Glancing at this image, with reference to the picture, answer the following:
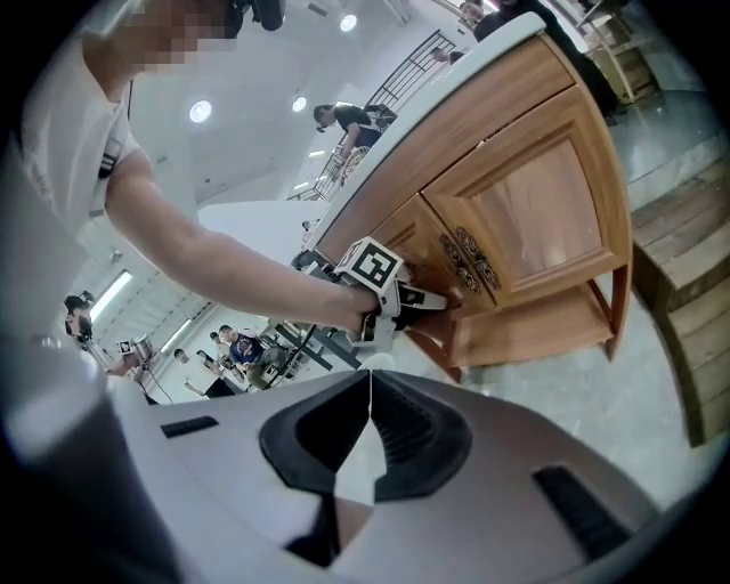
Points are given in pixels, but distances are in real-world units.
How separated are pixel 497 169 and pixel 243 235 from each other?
4185 millimetres

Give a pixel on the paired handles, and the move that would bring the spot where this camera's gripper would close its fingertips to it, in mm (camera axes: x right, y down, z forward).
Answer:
(480, 262), offset (197, -99, 159)

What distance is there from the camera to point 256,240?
319.9 cm

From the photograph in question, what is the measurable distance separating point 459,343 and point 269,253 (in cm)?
370.1

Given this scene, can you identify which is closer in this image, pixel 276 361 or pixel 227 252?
pixel 227 252

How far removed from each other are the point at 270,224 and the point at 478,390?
4.468 m

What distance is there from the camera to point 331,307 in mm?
247

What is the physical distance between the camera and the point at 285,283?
0.227m

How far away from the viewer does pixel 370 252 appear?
0.808ft

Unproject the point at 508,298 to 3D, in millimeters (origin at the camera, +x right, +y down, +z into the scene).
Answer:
(265, 16, 280)

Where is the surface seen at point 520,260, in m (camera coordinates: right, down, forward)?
(0.249, -0.048, 0.230)

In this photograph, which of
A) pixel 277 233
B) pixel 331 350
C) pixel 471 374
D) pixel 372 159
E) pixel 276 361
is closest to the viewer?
pixel 372 159

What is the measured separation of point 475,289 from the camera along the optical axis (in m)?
0.301

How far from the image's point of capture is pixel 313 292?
0.238 m

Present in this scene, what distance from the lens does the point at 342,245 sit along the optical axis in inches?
15.08

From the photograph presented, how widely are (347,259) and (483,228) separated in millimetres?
215

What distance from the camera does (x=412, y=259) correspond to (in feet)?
1.084

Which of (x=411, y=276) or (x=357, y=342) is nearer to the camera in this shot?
(x=357, y=342)
